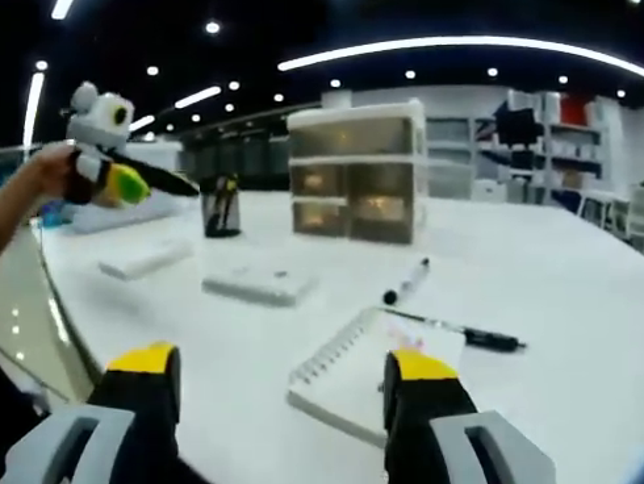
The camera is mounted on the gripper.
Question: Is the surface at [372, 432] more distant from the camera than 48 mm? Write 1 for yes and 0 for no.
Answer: 1

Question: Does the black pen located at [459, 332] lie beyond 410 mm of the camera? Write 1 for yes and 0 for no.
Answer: 0

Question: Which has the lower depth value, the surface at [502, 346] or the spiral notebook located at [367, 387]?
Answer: spiral notebook located at [367, 387]

